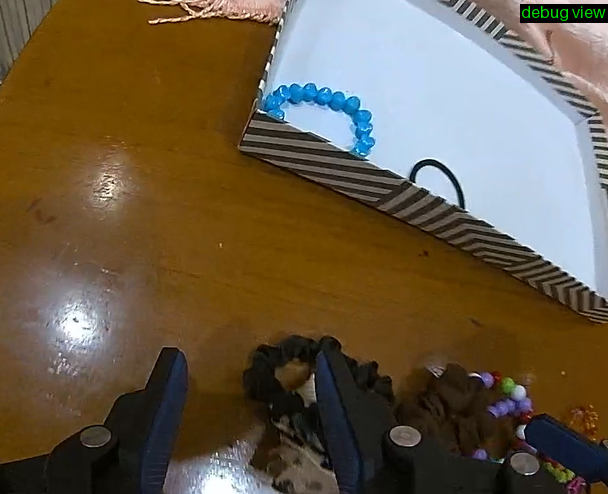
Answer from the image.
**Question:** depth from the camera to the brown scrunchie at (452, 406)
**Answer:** 174 mm.

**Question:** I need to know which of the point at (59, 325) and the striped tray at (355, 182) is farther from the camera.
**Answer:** The striped tray at (355, 182).

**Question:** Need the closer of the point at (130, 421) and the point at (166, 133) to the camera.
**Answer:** The point at (130, 421).

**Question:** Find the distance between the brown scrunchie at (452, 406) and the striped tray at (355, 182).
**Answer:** 118 mm.

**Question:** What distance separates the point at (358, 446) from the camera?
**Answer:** 79 mm.

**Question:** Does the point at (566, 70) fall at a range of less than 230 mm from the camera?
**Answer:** No.

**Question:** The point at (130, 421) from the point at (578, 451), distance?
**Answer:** 200 mm.

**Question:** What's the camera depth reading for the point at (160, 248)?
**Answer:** 175 mm.

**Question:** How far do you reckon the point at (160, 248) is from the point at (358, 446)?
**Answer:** 129 mm.

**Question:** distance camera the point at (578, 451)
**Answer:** 150 mm.

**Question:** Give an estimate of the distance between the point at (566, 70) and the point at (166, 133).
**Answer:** 437 mm.

